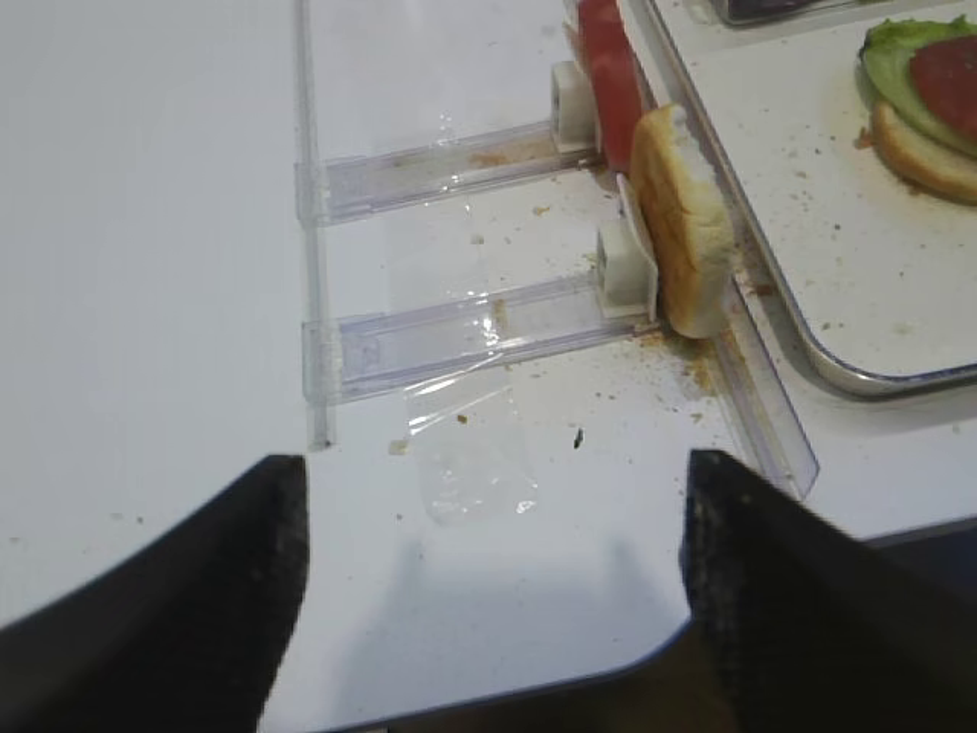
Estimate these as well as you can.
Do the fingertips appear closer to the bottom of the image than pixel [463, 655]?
No
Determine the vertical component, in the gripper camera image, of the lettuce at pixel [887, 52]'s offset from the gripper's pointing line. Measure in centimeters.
6.2 cm up
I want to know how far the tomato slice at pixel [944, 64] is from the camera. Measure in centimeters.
Around 33.9 cm
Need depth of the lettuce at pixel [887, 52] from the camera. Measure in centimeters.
Around 35.8 cm
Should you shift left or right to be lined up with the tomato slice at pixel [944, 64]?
Right
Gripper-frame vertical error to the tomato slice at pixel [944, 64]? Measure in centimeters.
5.8 cm up
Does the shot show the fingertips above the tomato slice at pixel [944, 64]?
No
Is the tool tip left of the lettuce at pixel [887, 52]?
Yes
